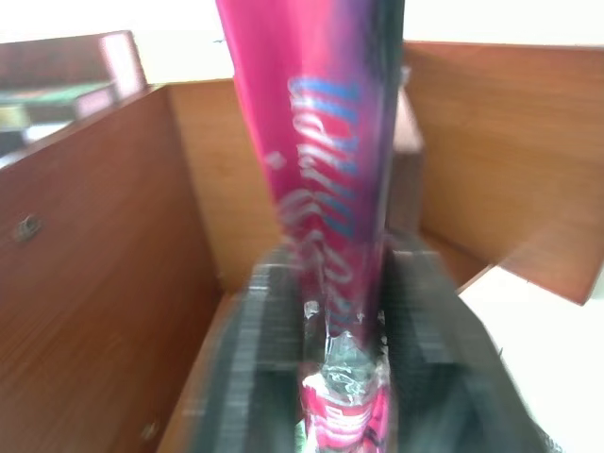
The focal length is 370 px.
the book seen at [311, 171] observed depth - 5.8cm
the spot at [369, 231] depth - 6.3cm
the spot at [380, 392] observed depth - 8.7cm
the spot at [327, 219] depth from viewpoint - 6.2cm
estimated depth of the spot at [283, 179] - 6.0cm
the spot at [345, 372]/the spot at [405, 324] farther from lens - the spot at [345, 372]
the spot at [427, 316] observed depth - 6.1cm
